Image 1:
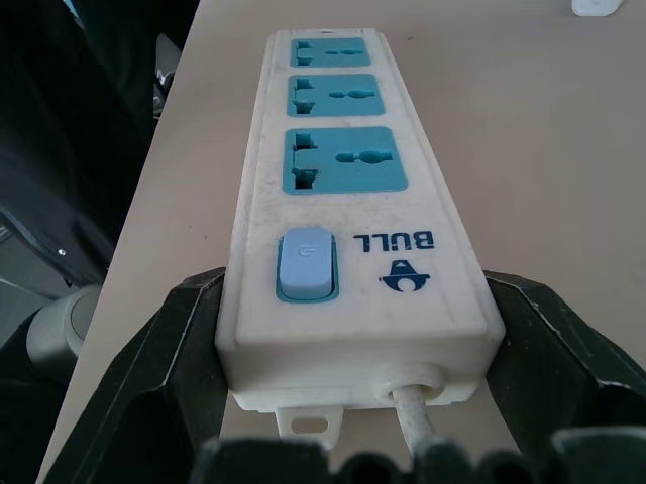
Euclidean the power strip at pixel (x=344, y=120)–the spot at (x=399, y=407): 8.3cm
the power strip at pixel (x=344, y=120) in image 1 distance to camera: 12.3cm
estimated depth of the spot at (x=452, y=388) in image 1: 8.4cm
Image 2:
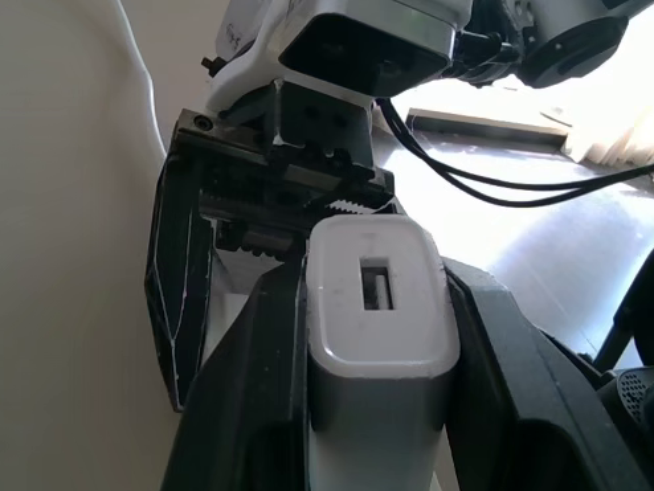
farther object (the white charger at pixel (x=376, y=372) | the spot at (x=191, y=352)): the spot at (x=191, y=352)
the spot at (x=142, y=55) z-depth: 35.0cm
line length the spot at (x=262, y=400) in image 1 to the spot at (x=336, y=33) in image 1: 15.7cm
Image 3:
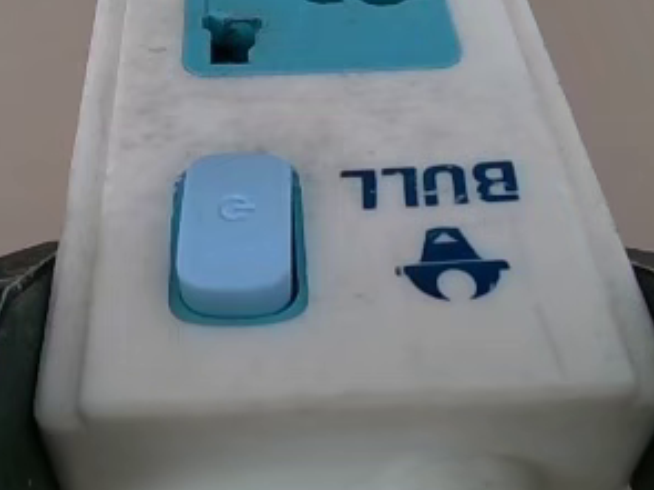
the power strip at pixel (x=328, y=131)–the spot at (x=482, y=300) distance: 2.5cm
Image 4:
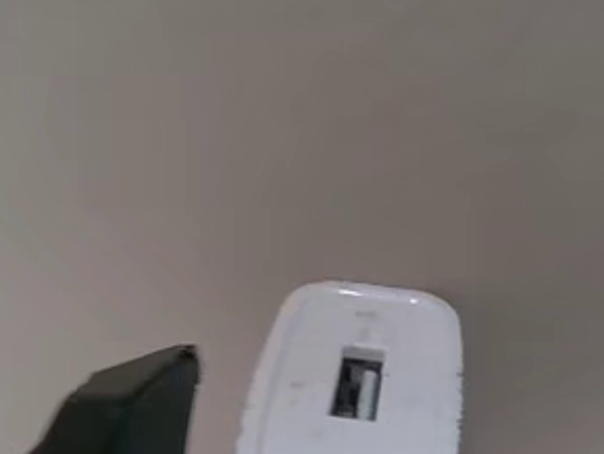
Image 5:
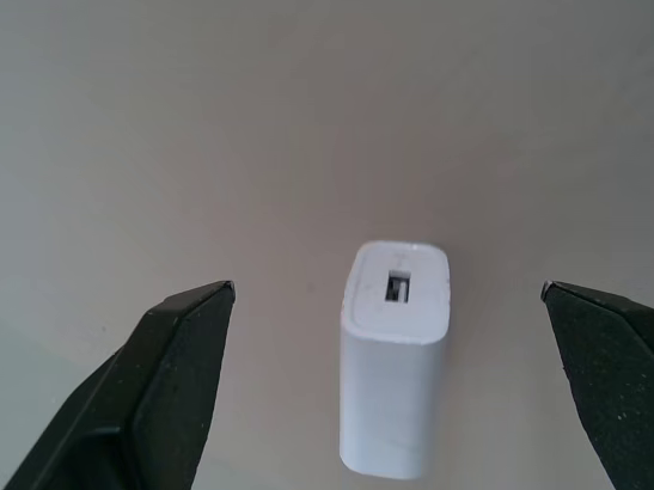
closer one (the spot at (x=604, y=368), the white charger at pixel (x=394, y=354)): the spot at (x=604, y=368)
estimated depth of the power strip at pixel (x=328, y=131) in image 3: 9.3cm
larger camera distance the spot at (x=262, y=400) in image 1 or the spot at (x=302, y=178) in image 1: the spot at (x=302, y=178) in image 1
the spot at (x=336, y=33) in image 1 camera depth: 17.6cm
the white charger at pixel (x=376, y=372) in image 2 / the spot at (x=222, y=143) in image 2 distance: 10.3cm
